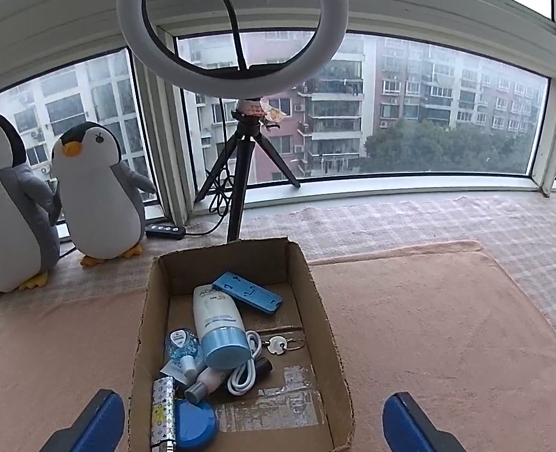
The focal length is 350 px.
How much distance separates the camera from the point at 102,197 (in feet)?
1.471

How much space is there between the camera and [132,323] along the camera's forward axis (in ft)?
1.261

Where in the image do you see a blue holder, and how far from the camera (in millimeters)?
(248,292), 388 millimeters

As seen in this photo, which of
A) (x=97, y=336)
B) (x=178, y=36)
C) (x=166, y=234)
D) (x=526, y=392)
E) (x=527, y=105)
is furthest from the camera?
(x=527, y=105)

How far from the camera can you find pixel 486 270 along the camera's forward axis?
451 millimetres

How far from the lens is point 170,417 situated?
0.249 m

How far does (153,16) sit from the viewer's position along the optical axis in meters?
0.389

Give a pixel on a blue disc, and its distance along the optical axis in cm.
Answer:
(194, 426), 25.1 cm

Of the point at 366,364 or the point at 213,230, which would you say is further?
the point at 213,230

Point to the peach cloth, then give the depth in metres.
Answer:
(449,335), 0.354 metres

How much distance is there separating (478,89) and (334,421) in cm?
66.8

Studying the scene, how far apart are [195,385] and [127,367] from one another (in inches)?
4.12

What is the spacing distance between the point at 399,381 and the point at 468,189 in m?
0.523

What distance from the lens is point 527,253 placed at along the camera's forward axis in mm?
493

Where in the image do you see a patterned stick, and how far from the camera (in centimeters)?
(163,412), 25.2 centimeters

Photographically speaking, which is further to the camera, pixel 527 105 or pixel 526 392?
pixel 527 105

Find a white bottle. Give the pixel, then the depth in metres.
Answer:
[220,324], 0.315 metres

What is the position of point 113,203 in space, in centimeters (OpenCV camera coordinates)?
(-22.8, -3.9, 45.8)

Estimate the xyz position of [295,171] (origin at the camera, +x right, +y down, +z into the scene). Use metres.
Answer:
(0.031, -0.099, 0.637)

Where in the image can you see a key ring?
(282, 345)

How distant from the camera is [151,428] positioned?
0.791 ft

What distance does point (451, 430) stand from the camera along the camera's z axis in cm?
25.6

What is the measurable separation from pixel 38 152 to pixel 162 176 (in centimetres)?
23.4
